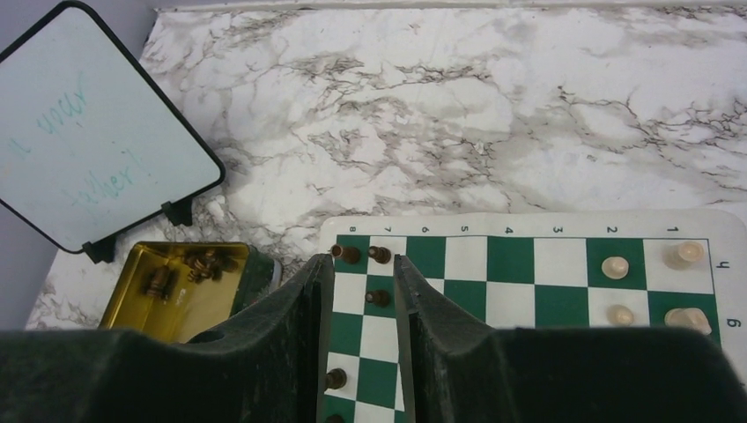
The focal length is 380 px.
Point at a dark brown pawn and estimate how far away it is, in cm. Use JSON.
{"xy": [346, 253], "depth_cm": 35.9}
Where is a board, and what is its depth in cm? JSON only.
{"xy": [512, 263], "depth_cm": 30.9}
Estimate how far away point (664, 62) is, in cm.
29.9
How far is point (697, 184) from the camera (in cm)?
27.1
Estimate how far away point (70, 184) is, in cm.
45.7
